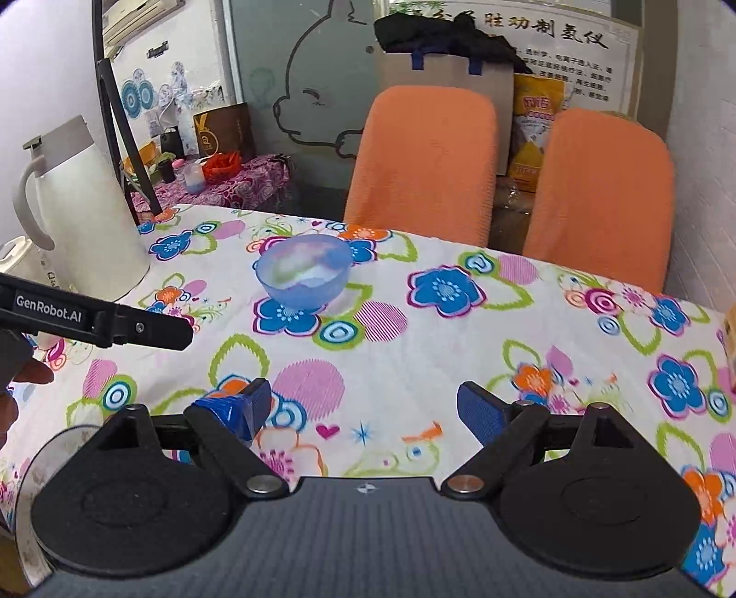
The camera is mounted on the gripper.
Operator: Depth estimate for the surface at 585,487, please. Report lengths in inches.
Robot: 1.9in
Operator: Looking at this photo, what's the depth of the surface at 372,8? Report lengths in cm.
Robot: 95.0cm
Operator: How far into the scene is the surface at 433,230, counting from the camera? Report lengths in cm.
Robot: 82.0cm
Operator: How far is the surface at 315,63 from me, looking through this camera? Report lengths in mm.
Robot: 1197mm
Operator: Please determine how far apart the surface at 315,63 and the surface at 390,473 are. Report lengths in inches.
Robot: 59.5in
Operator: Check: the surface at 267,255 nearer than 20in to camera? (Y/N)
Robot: Y
